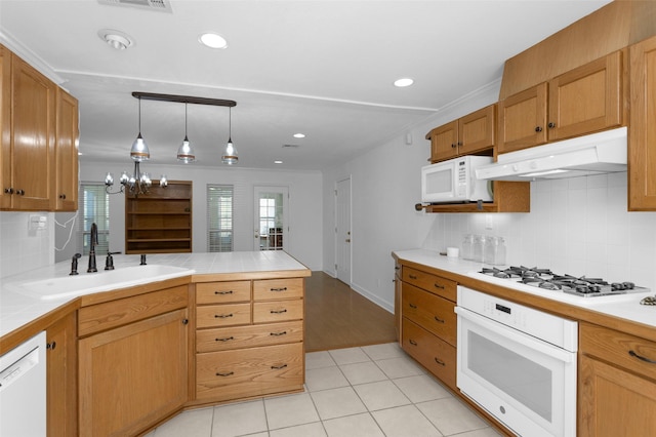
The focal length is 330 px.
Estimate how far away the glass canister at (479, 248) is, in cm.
284.0
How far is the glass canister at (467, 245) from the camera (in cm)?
294.9
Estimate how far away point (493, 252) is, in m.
2.69
